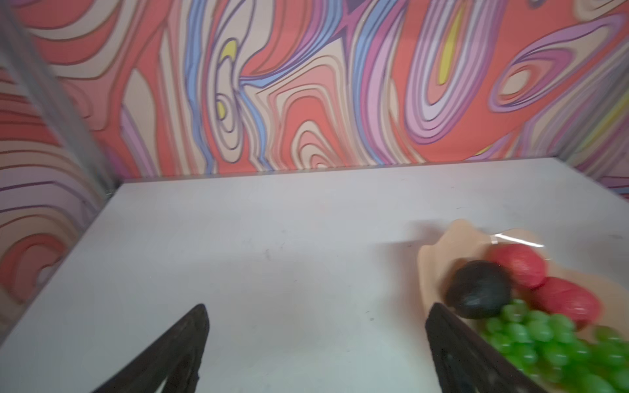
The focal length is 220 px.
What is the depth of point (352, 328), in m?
0.29
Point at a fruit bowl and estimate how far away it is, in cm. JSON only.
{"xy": [464, 243], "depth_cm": 34.5}
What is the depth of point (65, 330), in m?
0.27
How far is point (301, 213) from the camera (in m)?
0.43
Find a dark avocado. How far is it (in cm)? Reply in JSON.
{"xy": [479, 291], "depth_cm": 27.1}
